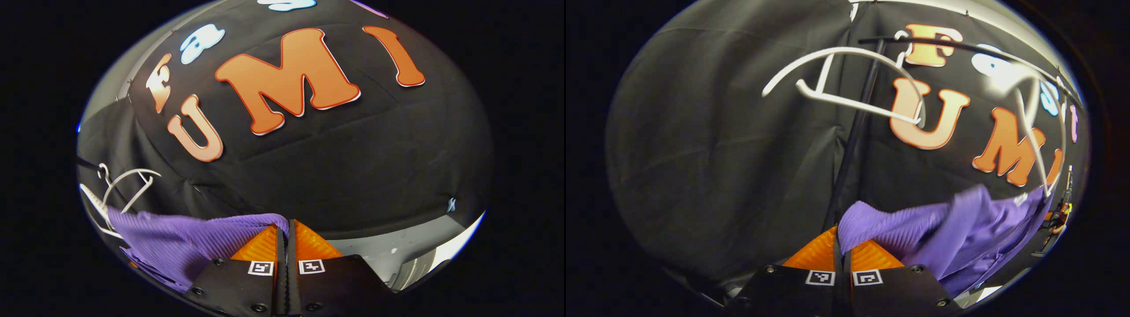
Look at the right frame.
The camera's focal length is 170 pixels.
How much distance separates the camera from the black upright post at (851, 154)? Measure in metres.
0.335 metres.
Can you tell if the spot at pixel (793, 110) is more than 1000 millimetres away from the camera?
No.
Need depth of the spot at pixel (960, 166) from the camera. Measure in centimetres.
55.8 centimetres.
